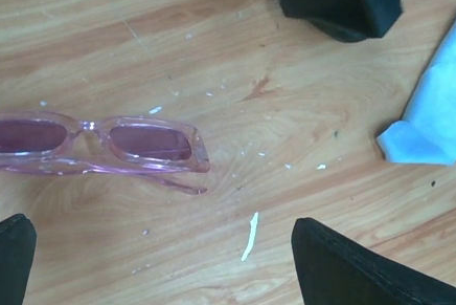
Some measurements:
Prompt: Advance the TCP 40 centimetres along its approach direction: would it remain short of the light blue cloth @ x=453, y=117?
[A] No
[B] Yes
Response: A

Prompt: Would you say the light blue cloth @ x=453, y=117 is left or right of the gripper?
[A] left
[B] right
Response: B

